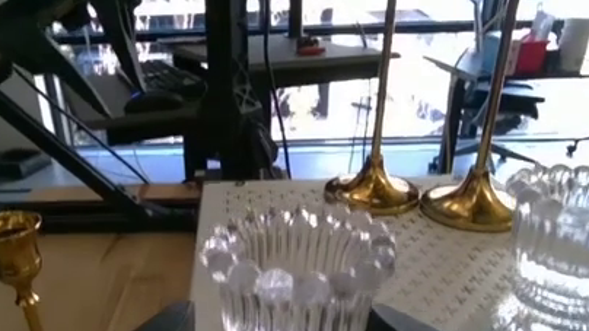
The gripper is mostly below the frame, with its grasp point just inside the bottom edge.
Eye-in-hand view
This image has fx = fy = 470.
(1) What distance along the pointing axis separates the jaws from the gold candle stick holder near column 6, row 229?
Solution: roughly 122 millimetres
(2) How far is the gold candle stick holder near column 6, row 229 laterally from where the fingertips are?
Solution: left 127 millimetres
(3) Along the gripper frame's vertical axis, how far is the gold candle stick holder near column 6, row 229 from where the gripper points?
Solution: down 23 millimetres
